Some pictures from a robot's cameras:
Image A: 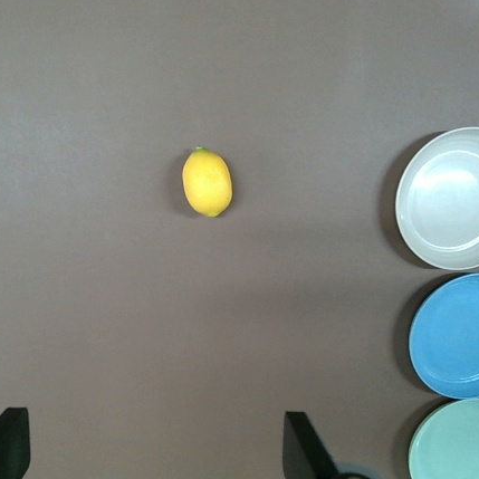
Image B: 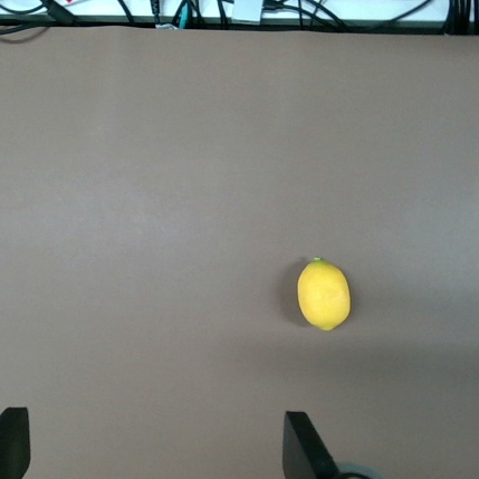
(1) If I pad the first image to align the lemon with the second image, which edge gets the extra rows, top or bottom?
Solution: top
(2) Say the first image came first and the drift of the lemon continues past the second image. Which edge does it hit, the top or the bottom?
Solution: the bottom
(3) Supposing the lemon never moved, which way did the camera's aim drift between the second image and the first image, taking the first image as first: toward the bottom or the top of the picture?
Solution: the top
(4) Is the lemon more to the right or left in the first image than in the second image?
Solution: left
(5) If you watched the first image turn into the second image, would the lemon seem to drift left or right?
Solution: right
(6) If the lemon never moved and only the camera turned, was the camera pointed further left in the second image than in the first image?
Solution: yes
